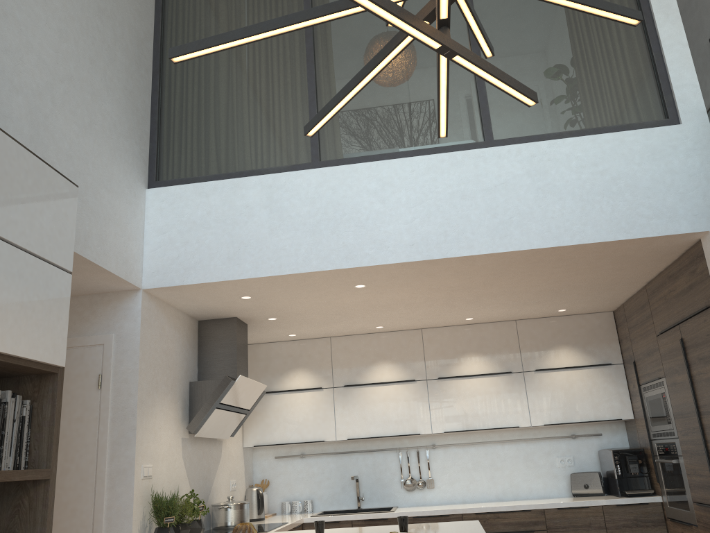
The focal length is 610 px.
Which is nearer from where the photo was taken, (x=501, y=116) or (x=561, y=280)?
(x=501, y=116)

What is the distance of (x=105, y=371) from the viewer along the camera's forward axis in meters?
3.79

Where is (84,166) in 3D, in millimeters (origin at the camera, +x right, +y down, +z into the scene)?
(-1489, -547, 3382)

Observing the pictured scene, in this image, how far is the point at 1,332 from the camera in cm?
209

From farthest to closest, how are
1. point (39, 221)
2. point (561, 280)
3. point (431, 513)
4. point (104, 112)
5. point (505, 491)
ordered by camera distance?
point (505, 491) → point (431, 513) → point (561, 280) → point (104, 112) → point (39, 221)

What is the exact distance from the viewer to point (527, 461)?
556cm

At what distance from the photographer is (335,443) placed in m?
5.82

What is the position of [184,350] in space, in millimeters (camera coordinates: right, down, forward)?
(-1250, 616, 4496)

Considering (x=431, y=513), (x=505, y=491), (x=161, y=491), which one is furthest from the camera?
(x=505, y=491)

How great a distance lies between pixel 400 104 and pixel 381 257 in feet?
3.60

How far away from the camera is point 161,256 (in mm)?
3975

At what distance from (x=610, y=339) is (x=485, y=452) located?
1.52 metres

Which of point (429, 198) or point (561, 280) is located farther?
point (561, 280)

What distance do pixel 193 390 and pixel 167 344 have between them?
1.59ft

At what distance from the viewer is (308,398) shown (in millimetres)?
5665

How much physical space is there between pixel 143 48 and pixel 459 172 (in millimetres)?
2388

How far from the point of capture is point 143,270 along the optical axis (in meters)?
3.96

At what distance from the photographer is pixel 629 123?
12.7ft

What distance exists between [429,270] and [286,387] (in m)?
2.37

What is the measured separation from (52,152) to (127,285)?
1015mm

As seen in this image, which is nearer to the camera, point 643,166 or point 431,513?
point 643,166

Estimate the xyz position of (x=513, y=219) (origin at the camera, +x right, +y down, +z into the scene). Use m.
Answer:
(0.96, -0.28, 3.73)

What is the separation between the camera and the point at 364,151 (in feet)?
13.3
